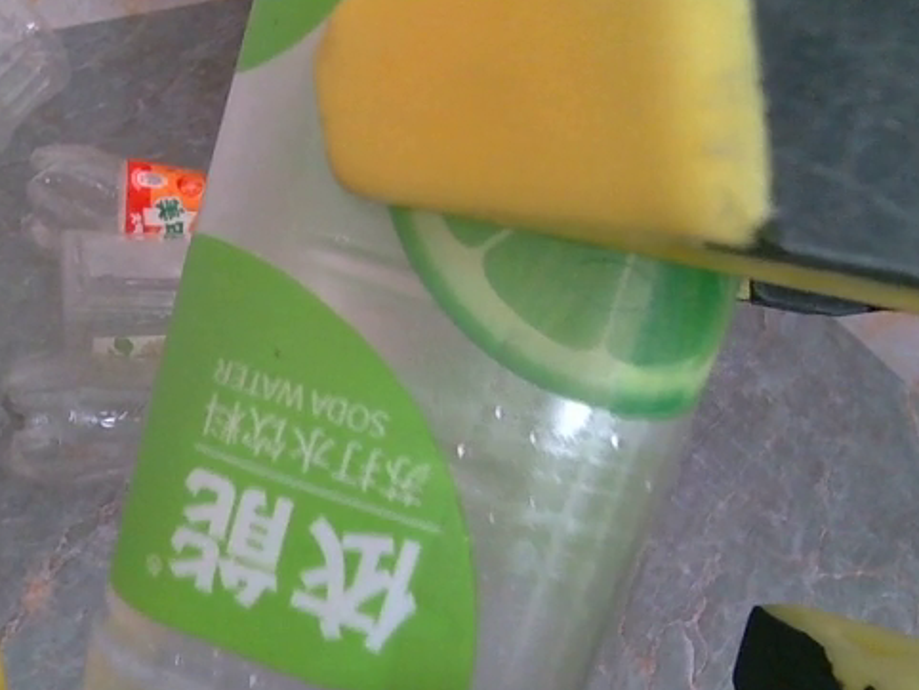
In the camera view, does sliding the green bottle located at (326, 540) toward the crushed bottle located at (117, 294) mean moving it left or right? left
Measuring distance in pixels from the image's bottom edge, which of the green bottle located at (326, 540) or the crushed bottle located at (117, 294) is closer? the green bottle
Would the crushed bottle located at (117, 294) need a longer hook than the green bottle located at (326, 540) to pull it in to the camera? yes
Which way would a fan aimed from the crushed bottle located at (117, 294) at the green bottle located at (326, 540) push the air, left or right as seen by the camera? right
